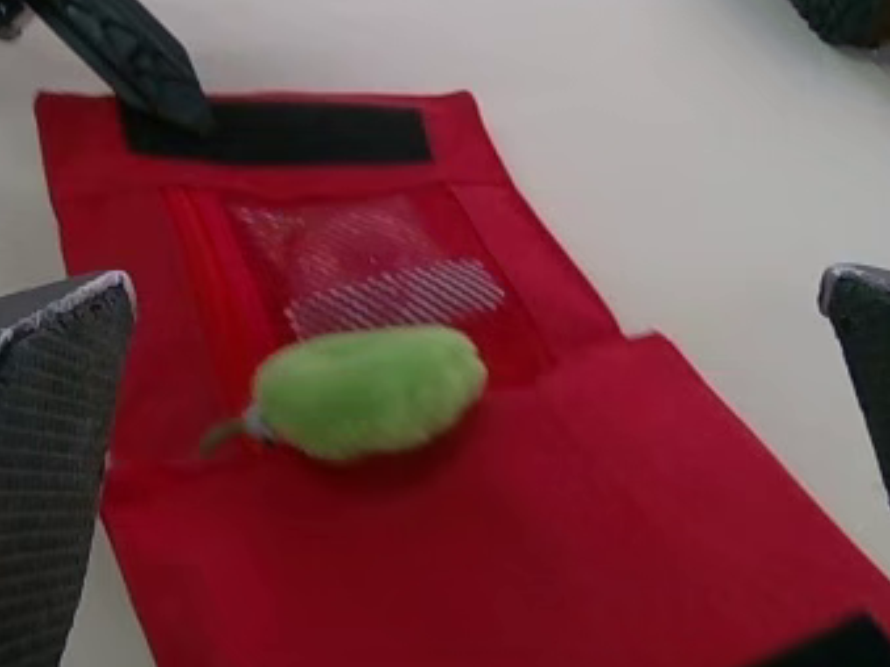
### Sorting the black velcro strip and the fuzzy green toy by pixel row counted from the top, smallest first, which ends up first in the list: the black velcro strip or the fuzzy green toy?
The black velcro strip.

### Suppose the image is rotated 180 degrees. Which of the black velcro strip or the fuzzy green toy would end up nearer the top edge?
The fuzzy green toy.

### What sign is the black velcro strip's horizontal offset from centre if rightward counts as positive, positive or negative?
Negative.

